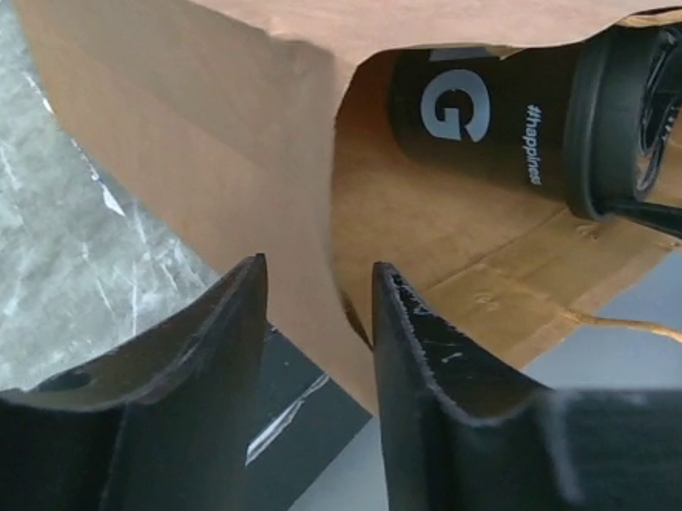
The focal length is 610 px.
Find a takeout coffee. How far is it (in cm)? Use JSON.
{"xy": [571, 122], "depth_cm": 20.5}
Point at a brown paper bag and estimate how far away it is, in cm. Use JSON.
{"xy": [201, 22], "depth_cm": 14.9}
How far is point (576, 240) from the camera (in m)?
0.266
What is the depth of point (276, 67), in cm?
12.9
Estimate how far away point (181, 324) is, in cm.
9.9
